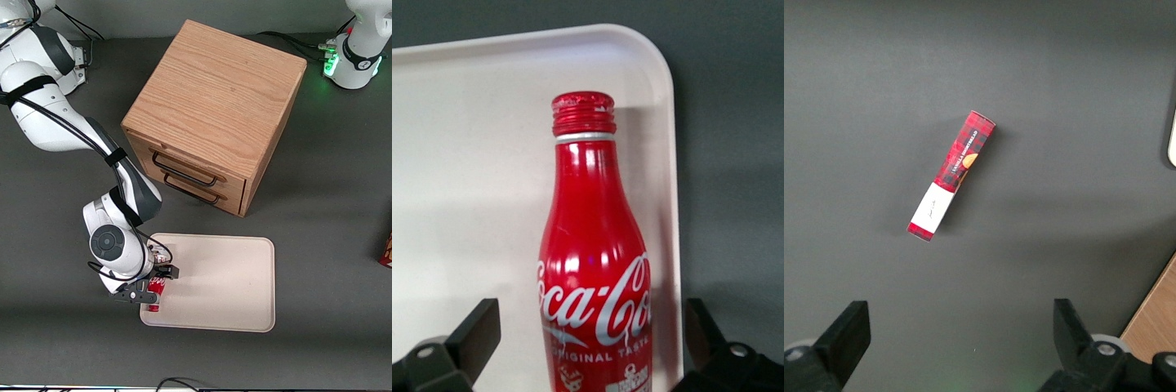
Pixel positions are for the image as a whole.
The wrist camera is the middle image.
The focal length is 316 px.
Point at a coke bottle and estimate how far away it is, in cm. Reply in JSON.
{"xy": [593, 261], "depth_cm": 13.0}
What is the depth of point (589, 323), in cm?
13.0
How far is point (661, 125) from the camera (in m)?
0.168
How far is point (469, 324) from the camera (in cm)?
11.5
